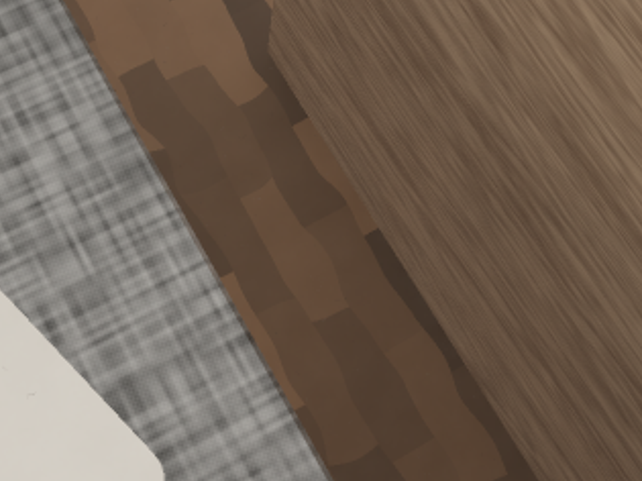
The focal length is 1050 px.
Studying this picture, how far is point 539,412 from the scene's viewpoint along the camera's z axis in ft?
3.282

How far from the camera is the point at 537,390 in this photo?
3.211ft

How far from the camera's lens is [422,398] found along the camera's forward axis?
110.4cm

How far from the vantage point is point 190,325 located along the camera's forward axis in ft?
1.156

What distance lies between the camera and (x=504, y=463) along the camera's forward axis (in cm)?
109.1

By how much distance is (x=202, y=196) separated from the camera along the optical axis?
1151 mm

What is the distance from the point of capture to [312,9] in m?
1.024
